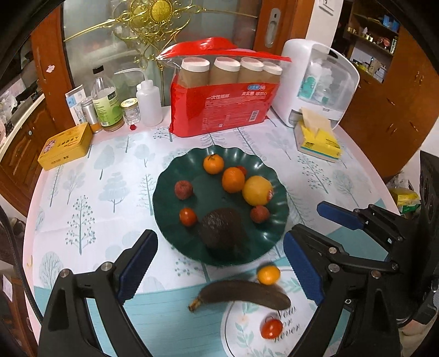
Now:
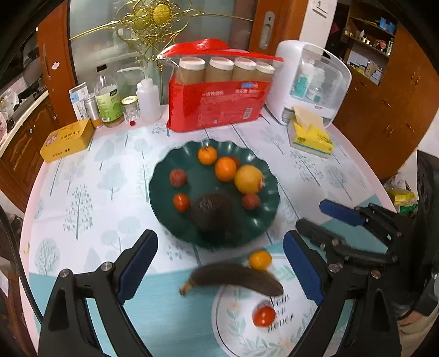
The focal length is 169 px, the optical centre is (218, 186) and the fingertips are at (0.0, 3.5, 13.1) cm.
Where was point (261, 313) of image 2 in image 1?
[269, 326]
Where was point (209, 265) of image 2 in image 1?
[217, 282]
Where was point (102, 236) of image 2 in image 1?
[105, 250]
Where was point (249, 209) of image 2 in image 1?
[258, 223]
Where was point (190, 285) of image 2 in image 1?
[198, 302]
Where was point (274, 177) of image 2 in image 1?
[283, 186]
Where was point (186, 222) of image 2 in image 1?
[194, 237]
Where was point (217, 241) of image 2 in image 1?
[225, 257]
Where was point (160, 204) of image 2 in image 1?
[165, 218]
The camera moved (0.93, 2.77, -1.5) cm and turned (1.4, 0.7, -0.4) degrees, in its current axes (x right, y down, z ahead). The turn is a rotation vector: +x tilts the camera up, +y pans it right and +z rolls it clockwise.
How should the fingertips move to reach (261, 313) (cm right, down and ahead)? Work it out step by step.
In image 1: (269, 326)
Lens distortion: too large to triangulate
Depth ~ 18.4 cm
Right of the camera ~ 6.1 cm
Down from the camera ~ 18.0 cm
From the fingertips = (right, down, depth) - fingertips = (6.1, 18.0, 18.4) - (0.0, 3.5, 13.1) = (6.1, 14.5, 5.3) cm
Would the fingertips close on that exact spot? no
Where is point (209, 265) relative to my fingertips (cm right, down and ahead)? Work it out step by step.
In image 1: (217, 282)
Lens distortion: too large to triangulate
Depth ~ 21.7 cm
Right of the camera ~ -1.3 cm
Down from the camera ~ 11.1 cm
From the fingertips = (right, down, depth) - fingertips = (-1.3, 11.1, 21.7) - (0.0, 3.5, 13.1) = (-1.3, 7.6, 8.6) cm
Would the fingertips close on that exact spot? no
